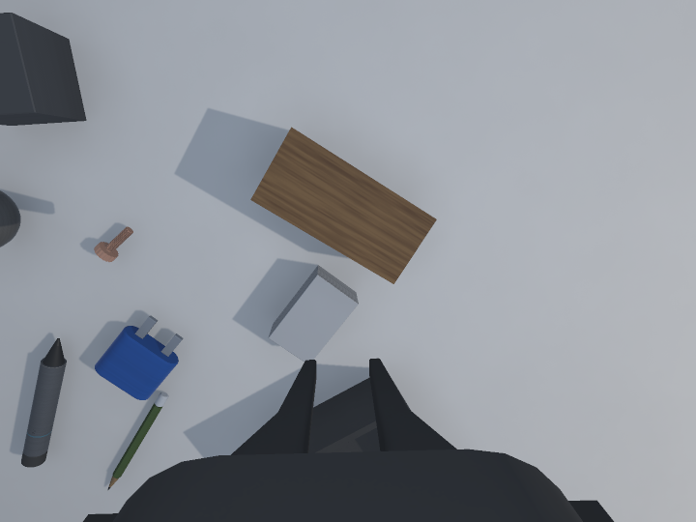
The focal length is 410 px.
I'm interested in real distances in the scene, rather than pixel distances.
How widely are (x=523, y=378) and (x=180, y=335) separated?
0.887 feet

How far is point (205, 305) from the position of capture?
0.979 feet

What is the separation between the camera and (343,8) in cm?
25.5

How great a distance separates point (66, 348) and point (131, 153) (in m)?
0.15

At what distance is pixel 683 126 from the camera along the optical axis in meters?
0.28

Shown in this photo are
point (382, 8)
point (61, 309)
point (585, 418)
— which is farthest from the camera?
point (585, 418)

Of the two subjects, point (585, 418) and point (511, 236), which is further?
point (585, 418)

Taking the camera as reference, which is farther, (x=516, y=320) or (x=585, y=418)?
(x=585, y=418)

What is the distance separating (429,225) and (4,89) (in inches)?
9.51

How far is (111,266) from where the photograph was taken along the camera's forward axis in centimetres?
28.8

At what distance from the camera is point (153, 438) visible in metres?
0.32

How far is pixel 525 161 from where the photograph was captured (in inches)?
11.19

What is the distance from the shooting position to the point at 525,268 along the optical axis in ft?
0.99

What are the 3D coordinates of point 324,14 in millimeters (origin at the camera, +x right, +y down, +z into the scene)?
(-15, -155, 256)

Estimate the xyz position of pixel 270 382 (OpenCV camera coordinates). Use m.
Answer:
(-0.061, 0.095, 0.316)

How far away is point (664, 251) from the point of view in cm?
30.6

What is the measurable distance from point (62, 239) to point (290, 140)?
18.3 cm
